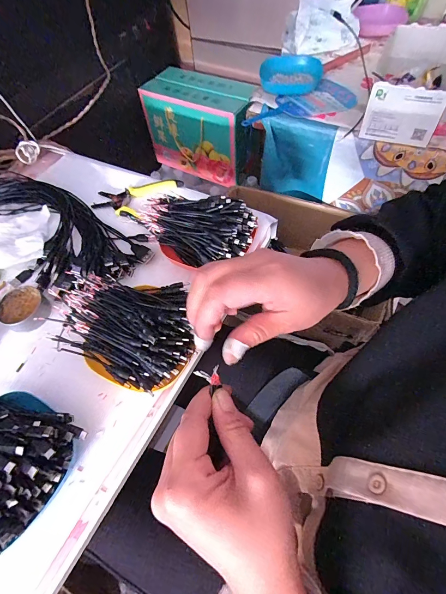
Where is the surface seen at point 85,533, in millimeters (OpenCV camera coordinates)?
(-141, 242, 315)

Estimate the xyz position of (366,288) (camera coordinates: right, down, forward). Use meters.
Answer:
(0.137, -0.009, 0.293)

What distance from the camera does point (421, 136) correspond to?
0.55 m

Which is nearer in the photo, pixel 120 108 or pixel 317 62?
pixel 317 62

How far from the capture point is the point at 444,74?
663mm

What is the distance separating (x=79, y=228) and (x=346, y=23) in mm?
758

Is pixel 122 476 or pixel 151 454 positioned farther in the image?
pixel 151 454

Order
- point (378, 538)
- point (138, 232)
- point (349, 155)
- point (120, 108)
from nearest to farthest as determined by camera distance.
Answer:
point (378, 538) → point (138, 232) → point (349, 155) → point (120, 108)

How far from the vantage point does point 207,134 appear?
0.88 m

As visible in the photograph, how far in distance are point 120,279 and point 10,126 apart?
446mm

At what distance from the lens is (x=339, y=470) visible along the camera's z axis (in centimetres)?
22.9

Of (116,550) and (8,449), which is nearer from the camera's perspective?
(8,449)

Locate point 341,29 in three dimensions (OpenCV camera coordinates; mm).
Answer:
(271, -615, 709)

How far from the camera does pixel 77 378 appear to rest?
0.40 meters

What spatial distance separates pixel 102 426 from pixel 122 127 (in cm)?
92.1

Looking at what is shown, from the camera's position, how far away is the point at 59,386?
1.299 ft

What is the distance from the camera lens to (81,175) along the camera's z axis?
622 mm

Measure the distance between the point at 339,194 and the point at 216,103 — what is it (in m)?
0.41

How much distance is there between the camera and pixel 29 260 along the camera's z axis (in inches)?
19.35

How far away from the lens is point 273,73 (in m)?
0.71

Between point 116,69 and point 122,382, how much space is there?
2.852ft

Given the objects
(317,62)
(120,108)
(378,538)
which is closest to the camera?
(378,538)

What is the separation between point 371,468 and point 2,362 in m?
0.46
